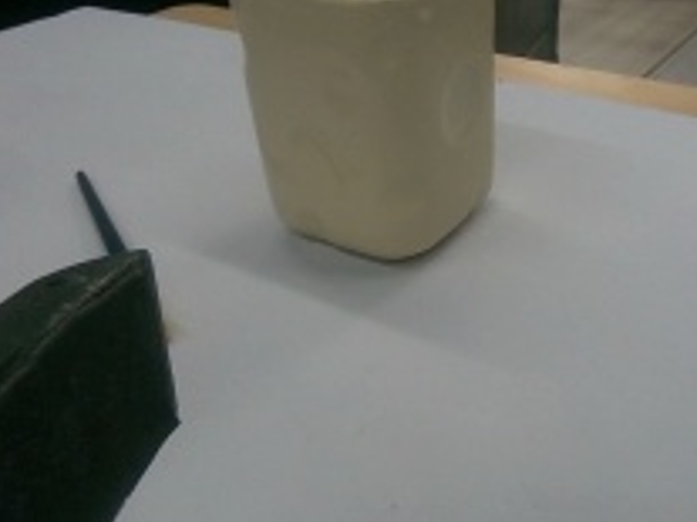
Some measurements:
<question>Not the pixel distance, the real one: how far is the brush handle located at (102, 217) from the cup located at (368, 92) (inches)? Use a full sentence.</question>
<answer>The straight-line distance between the brush handle located at (102, 217) and the cup located at (368, 92) is 6.2in.</answer>
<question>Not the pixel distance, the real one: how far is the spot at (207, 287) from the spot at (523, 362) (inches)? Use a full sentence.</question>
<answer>The straight-line distance between the spot at (207, 287) and the spot at (523, 362) is 5.3in.</answer>
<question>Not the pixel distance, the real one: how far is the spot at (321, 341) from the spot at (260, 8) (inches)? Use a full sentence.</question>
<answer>The straight-line distance between the spot at (321, 341) and the spot at (260, 8) is 4.7in.</answer>
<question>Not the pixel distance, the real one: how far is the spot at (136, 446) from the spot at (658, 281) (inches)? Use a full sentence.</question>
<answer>The straight-line distance between the spot at (136, 446) and the spot at (658, 281) is 9.5in.</answer>
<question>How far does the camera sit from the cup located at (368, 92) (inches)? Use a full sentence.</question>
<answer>By my estimate, the cup located at (368, 92) is 10.3in from the camera.</answer>
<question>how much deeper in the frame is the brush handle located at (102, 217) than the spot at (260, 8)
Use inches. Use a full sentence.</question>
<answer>The extra depth of the brush handle located at (102, 217) over the spot at (260, 8) is 3.5in.</answer>
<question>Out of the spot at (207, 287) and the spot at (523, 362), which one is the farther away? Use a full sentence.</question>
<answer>When the spot at (207, 287) and the spot at (523, 362) are compared by camera distance, the farther is the spot at (207, 287).</answer>
